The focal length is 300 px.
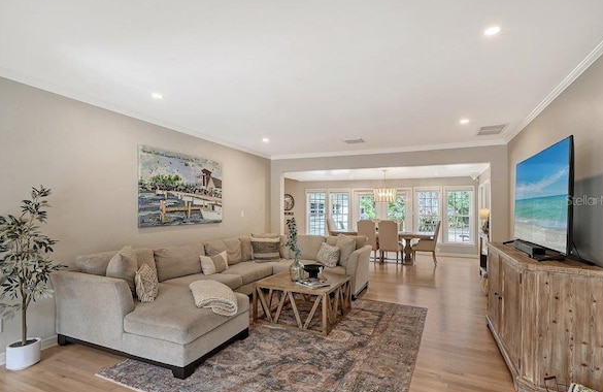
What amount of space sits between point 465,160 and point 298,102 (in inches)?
137

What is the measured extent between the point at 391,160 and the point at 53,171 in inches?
199

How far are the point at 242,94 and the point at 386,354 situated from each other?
2.88 m

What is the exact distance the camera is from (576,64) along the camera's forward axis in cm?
247

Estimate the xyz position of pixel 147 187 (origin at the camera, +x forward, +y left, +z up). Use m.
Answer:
(3.93, 2.01, 0.11)

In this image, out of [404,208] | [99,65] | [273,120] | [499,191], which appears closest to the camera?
[99,65]

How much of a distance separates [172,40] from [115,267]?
2100 millimetres

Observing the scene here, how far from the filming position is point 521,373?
217 cm

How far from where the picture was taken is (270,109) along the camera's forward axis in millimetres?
3635

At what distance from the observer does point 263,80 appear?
9.19 feet

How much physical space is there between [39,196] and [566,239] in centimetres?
422

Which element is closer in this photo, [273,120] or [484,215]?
[273,120]

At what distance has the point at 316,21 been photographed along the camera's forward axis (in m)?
1.89

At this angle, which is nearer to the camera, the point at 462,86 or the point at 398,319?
the point at 462,86

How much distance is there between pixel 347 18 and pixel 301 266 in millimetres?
2660

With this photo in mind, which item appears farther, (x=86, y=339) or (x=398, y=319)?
(x=398, y=319)

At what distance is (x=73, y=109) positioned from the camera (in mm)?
3157

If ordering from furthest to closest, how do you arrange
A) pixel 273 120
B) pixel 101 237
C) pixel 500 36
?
pixel 273 120, pixel 101 237, pixel 500 36

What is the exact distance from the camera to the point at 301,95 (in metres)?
3.17

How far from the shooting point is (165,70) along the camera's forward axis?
8.50ft

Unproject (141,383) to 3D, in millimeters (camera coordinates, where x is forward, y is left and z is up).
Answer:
(2253, 1207, -1413)

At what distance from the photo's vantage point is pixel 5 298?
2591 mm

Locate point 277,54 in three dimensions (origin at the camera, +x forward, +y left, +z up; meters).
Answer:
(2.30, 0.18, 1.07)
